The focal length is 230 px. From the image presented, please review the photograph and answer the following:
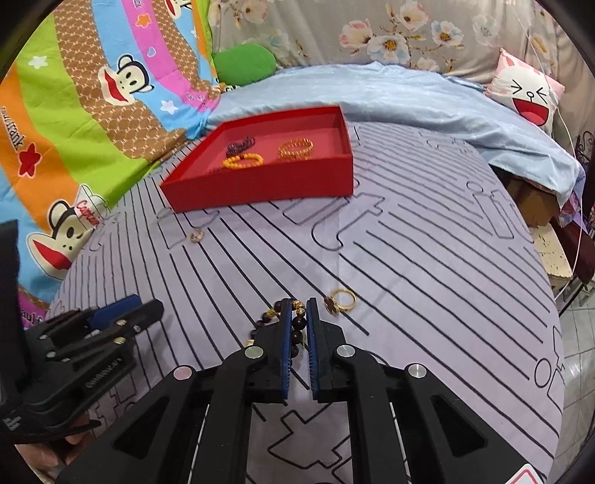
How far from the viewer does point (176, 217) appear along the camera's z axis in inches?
11.19

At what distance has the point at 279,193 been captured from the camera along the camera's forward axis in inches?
9.92

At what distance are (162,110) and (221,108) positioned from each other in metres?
0.182

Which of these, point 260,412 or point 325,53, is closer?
point 260,412

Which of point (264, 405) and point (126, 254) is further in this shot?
point (126, 254)

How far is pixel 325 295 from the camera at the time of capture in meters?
0.177

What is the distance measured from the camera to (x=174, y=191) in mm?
257

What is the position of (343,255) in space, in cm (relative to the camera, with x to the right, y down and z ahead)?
(3.9, 0.5, 19.8)

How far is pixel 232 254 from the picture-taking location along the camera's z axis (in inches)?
8.74

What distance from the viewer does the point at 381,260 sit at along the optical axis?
187 millimetres

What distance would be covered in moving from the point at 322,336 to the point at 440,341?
10.5 cm

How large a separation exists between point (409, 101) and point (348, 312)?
54.7 cm

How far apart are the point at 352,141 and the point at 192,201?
268 millimetres

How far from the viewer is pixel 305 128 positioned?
40.5 cm

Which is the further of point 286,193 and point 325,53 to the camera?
point 325,53

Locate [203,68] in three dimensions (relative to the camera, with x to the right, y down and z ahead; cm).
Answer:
(-39.2, -74.5, 66.2)

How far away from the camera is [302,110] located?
0.380 m

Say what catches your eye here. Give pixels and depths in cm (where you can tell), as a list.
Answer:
- hoop earring (197, 235)
- red tray (260, 190): 25.0 cm
